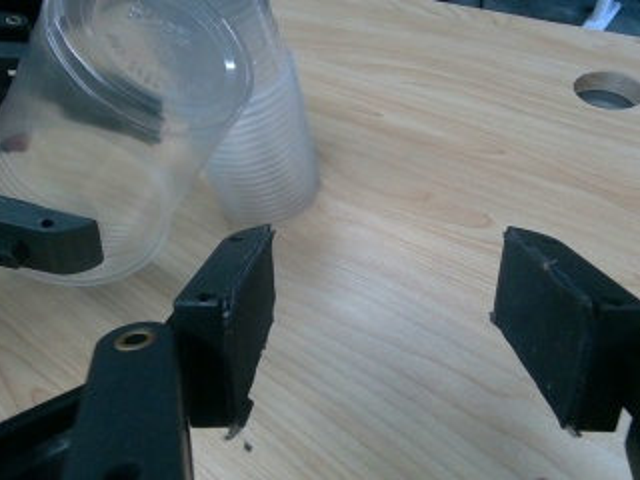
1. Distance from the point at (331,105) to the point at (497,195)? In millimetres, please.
157 millimetres
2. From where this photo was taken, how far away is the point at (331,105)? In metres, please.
0.357 metres
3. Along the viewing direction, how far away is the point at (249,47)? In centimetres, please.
20.4 centimetres
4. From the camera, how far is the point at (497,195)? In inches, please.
10.7 inches
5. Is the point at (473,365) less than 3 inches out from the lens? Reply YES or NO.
NO
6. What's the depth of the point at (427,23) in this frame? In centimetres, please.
41.8 centimetres
